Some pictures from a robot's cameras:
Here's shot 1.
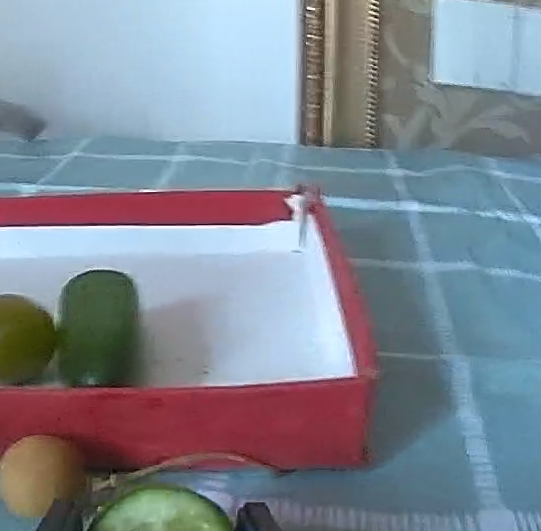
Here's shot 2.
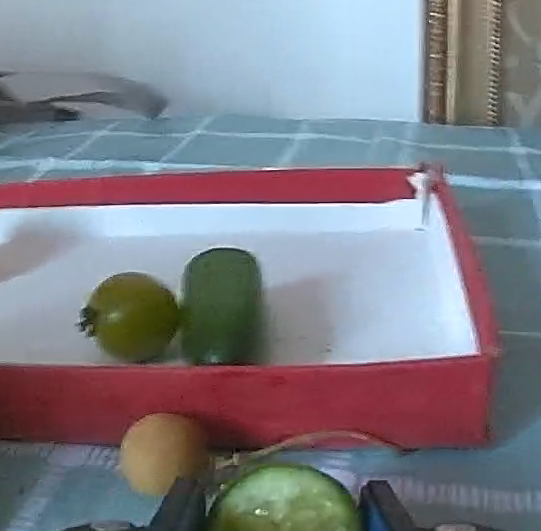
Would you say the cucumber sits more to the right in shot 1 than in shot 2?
no
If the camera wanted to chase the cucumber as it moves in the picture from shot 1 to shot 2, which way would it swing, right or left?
right
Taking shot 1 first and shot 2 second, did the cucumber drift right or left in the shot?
right
